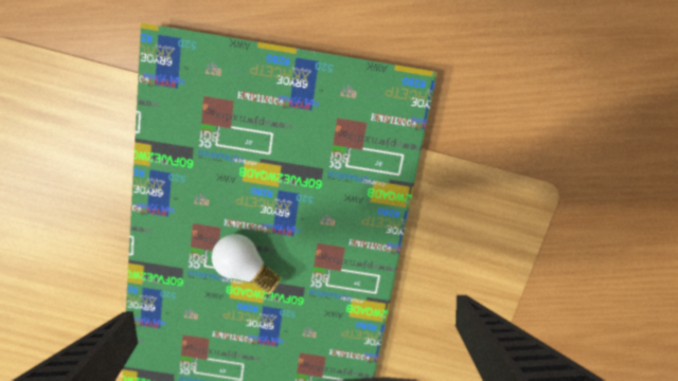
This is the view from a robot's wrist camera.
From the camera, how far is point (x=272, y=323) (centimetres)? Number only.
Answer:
25.0
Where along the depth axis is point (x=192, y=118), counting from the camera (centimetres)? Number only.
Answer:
22.4
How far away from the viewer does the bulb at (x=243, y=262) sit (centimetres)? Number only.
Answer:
22.0
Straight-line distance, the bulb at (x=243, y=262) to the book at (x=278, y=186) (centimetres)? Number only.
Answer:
4.3
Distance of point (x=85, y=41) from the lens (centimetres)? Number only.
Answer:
22.9
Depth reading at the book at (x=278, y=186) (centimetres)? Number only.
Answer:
23.2
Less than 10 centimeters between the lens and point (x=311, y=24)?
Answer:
No
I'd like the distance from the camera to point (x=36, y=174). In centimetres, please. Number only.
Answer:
24.4
